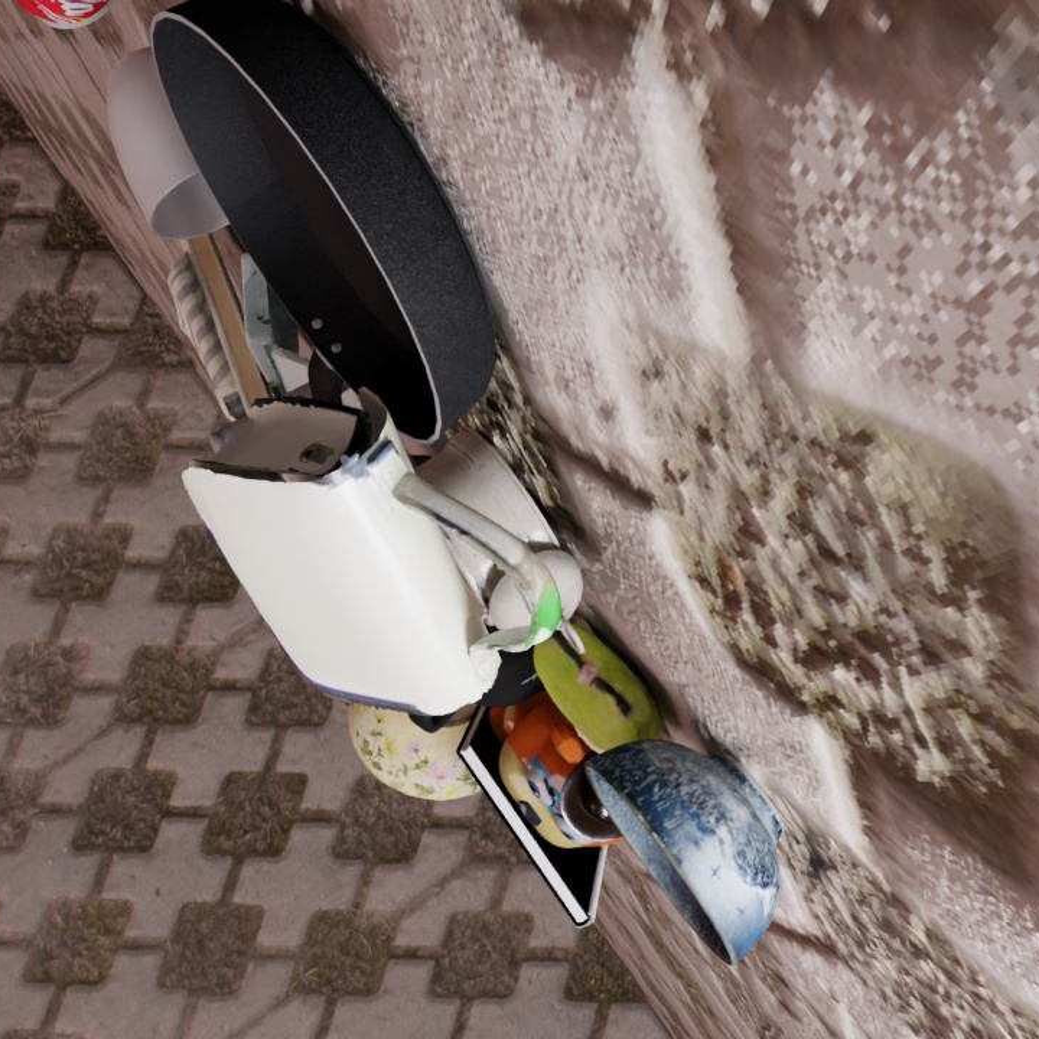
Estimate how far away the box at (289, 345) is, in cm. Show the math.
Edge pixels: (240, 257), (359, 409)
Real size ≈ 14.1 cm
Size in pixels = sqrt((359 - 240)^2 + (409 - 257)^2) = 193 px
Focal length ≈ 1320 px
Distance from the camera = focal length * real size / size in pixels = 1320 * 14.1 / 193 = 96.4 cm
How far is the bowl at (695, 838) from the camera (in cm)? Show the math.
Edge pixels: (592, 755), (743, 959)
Real size ≈ 12.1 cm
Size in pixels = sqrt((743 - 592)^2 + (959 - 755)^2) = 254 px
Distance from the camera = focal length * real size / size in pixels = 1320 * 12.1 / 254 = 62.9 cm
